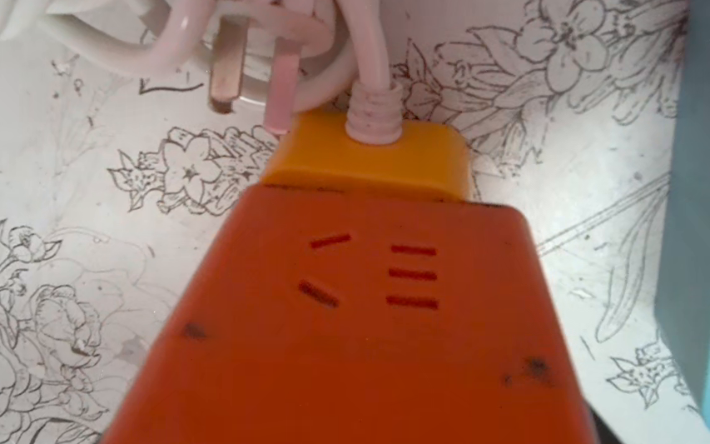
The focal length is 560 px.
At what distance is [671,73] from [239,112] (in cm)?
10.9

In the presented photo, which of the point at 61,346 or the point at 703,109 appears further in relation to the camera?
the point at 61,346

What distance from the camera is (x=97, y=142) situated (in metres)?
0.169

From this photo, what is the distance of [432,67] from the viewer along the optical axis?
5.41 inches

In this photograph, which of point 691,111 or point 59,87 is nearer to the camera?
point 691,111

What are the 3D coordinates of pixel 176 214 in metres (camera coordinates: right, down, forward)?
(-0.055, -0.003, 0.175)

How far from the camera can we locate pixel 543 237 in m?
0.153

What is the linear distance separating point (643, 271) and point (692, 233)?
26 mm

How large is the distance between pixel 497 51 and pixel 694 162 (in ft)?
0.159

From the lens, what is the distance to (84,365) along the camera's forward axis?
0.701 feet

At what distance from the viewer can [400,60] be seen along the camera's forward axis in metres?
0.138

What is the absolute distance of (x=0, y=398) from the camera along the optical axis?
0.762 feet

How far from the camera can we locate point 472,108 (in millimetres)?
140

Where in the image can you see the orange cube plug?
[343,396]

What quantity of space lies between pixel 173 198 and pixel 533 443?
12.9 centimetres

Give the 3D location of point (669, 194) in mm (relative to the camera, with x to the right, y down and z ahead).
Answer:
(77, -7, 140)

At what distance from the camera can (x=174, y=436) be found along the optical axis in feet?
0.236

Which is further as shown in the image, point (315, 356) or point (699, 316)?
point (699, 316)
